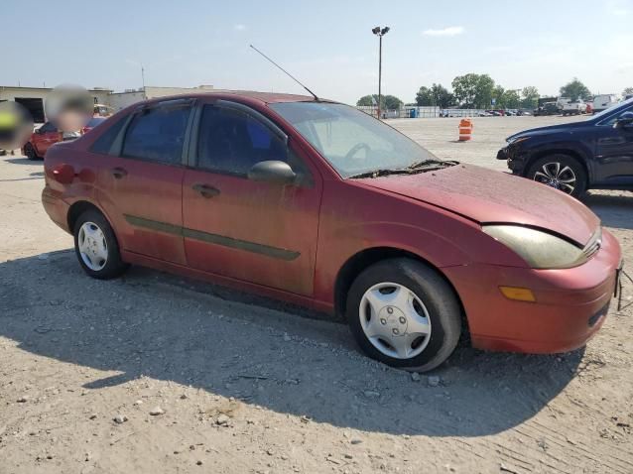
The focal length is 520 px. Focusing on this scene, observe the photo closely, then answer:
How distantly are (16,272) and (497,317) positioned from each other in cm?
441

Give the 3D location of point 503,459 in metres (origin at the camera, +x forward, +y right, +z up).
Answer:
(2.31, 0.83, -0.99)

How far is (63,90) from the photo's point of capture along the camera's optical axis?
9617 mm

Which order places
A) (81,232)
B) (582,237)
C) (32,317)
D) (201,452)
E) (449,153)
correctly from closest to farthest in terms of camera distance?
(201,452) → (582,237) → (32,317) → (81,232) → (449,153)

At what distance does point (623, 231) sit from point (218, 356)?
520 cm

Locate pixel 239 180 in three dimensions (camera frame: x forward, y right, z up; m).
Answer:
(3.50, -0.52, 0.38)

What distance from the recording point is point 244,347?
337cm

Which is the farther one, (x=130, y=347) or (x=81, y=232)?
(x=81, y=232)

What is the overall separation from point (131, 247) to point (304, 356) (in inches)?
75.4

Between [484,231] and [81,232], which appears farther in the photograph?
[81,232]

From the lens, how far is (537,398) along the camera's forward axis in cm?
279

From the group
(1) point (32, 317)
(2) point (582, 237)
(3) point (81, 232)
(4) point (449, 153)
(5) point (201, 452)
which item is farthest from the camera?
(4) point (449, 153)

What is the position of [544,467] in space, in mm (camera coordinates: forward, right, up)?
(2258, 991, -1004)

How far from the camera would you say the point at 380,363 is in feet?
10.2

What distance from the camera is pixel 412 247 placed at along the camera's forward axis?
2.83 metres

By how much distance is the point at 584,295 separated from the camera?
2607 millimetres

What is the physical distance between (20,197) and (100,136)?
5.98m

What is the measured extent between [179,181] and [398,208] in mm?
1746

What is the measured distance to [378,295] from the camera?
301cm

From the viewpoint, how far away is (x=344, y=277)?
319cm

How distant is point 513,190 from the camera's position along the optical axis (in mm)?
3365

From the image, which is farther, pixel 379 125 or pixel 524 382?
pixel 379 125

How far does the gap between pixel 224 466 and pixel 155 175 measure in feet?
7.84
